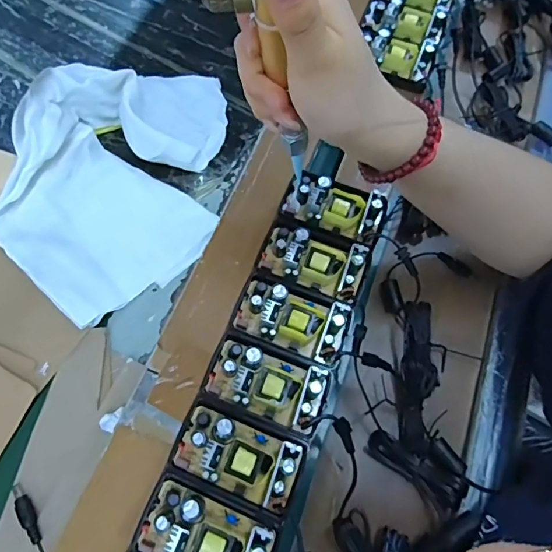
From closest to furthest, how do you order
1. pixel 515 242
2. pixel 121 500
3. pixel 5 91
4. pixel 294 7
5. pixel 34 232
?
pixel 294 7 → pixel 121 500 → pixel 515 242 → pixel 34 232 → pixel 5 91

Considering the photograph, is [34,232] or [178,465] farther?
[34,232]

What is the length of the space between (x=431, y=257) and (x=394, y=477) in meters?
0.184

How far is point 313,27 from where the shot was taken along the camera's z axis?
19.8 centimetres

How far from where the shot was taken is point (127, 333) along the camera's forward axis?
0.382 metres

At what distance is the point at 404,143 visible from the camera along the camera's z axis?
26.0 centimetres

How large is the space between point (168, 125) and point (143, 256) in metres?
0.135

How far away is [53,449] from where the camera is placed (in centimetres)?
34.1

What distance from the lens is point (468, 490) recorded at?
1.142 feet

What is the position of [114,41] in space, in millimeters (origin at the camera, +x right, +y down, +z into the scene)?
(-181, -263, 493)

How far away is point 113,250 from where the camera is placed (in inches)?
15.67

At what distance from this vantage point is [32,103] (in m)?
0.388

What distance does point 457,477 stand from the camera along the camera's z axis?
1.128ft

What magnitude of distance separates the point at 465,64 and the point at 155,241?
15.04 inches

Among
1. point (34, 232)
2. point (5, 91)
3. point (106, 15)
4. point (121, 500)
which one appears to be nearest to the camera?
point (121, 500)

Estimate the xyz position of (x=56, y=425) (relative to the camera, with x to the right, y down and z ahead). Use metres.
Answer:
(-0.168, 0.113, 0.348)

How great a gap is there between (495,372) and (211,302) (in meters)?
0.233

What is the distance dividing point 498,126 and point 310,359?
1.084 feet

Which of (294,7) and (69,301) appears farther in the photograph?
(69,301)

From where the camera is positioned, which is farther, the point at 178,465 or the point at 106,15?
the point at 106,15

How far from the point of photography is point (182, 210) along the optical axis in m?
0.418

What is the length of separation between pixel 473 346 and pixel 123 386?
291 mm

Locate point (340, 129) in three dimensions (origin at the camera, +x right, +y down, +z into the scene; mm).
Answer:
(34, -79, 244)
